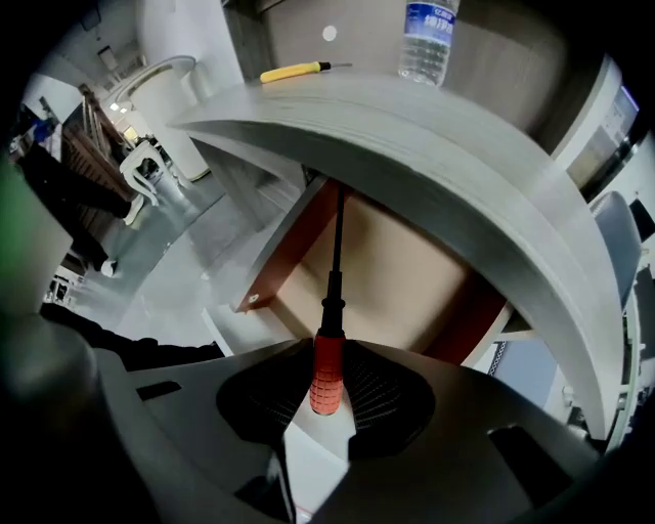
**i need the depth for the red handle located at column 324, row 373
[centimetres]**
9.4

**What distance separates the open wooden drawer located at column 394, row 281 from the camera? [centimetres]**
14.9

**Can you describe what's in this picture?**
A gripper holds a screwdriver with a red handle over an open drawer under a desk, with a yellow-handled tool and a clear bottle on top and a person's legs in the background on the left.

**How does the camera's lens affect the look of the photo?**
The wide fisheye lens makes straight edges look curved and leaves the corners dark.

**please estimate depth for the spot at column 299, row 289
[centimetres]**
17.6

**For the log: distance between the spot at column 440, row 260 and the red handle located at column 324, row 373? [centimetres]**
14.8

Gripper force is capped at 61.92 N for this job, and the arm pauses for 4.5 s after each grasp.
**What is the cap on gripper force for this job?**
The gripper force is capped at 61.92 N.

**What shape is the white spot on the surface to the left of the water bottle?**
Round, like a small disc

